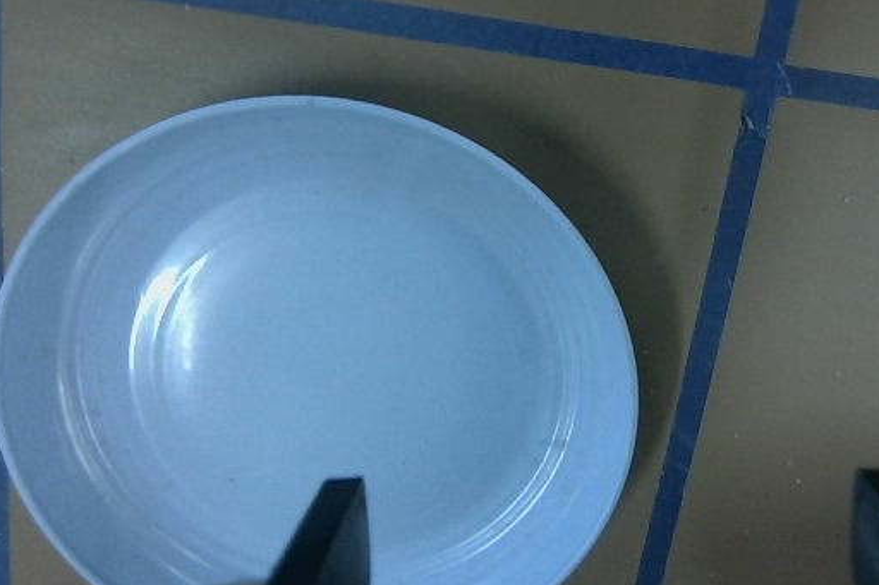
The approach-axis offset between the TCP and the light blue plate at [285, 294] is 10.2 cm.
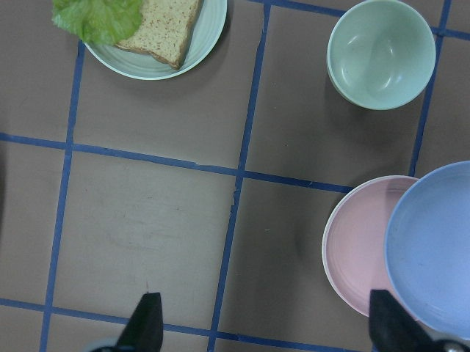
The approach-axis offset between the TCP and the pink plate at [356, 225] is 32.1 cm.
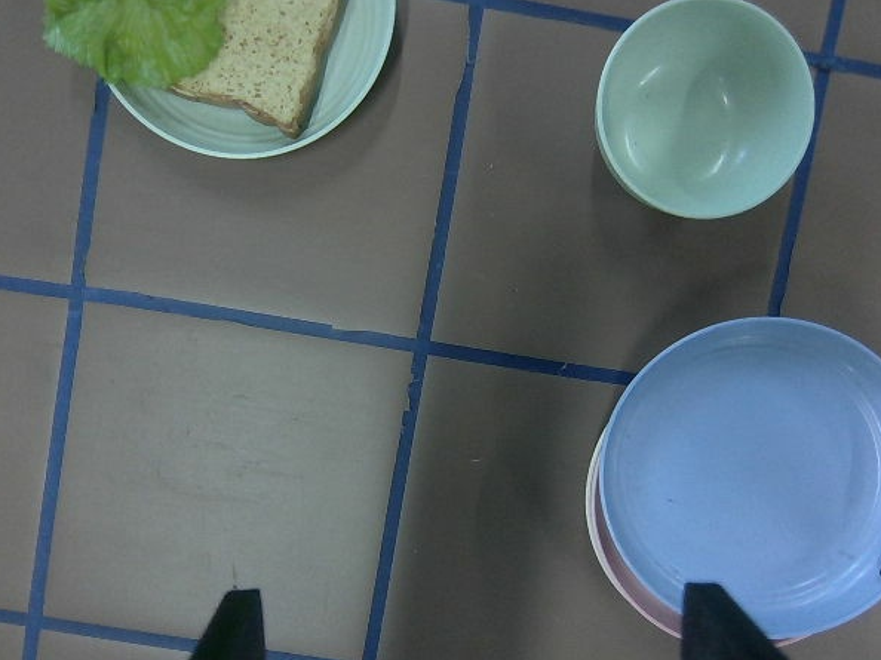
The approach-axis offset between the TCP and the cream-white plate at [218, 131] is 32.3 cm.
